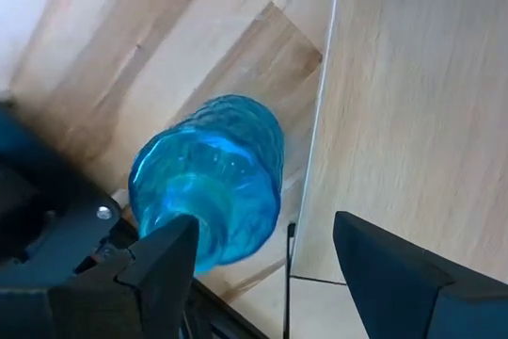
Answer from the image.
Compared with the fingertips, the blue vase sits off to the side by 2.3 cm left.
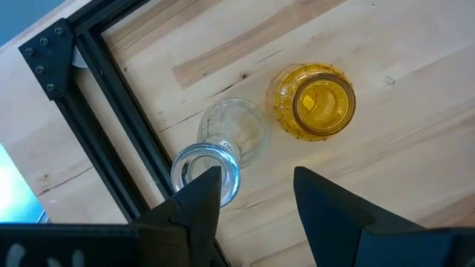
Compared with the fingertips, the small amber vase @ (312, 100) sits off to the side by 3.4 cm right.
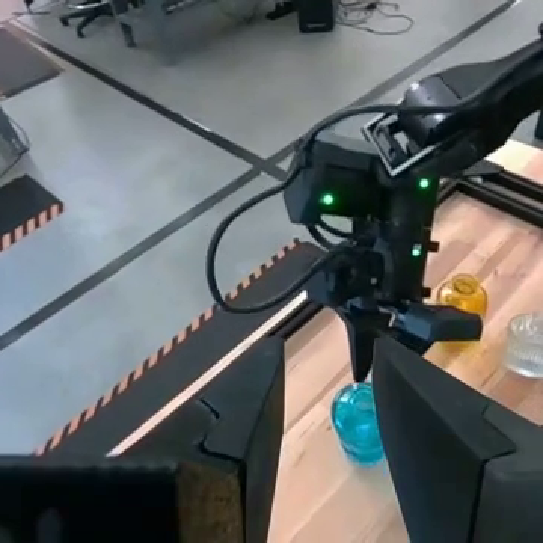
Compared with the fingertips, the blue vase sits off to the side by 5.2 cm right.
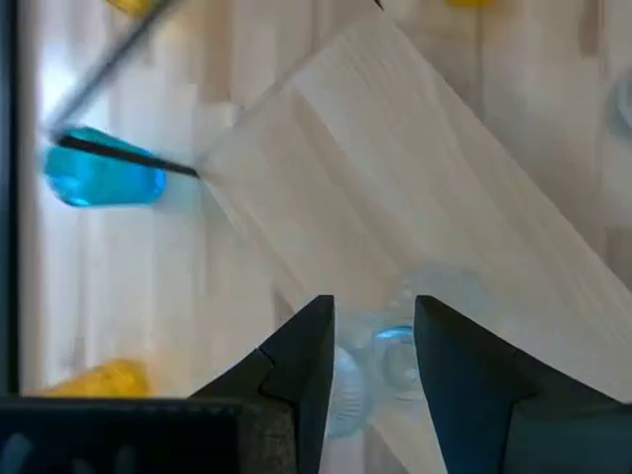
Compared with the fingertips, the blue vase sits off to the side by 21.6 cm left.
